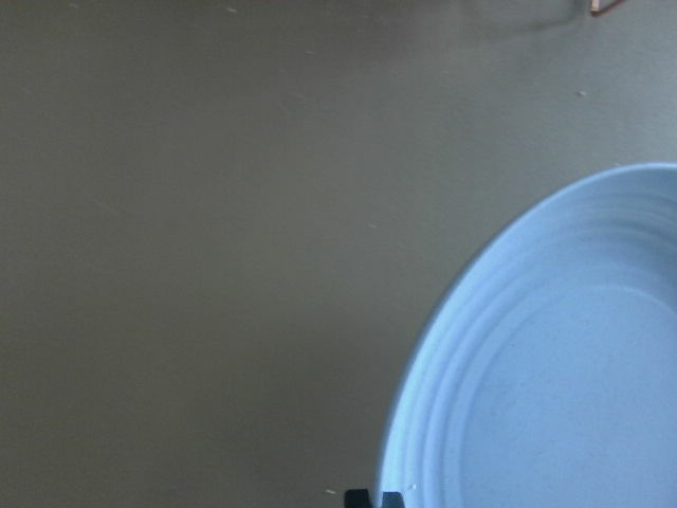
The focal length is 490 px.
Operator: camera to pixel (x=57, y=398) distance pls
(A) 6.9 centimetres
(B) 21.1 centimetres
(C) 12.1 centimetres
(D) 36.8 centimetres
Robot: B
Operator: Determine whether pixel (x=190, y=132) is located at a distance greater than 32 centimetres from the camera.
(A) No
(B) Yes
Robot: A
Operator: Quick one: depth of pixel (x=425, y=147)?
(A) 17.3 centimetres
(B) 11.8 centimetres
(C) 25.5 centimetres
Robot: C
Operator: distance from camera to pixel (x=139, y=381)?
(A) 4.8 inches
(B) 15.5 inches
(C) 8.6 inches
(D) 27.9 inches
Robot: C
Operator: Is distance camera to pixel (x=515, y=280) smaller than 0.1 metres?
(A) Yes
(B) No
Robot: B
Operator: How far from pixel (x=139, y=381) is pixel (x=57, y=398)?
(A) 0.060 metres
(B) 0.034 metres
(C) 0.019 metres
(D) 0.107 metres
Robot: B
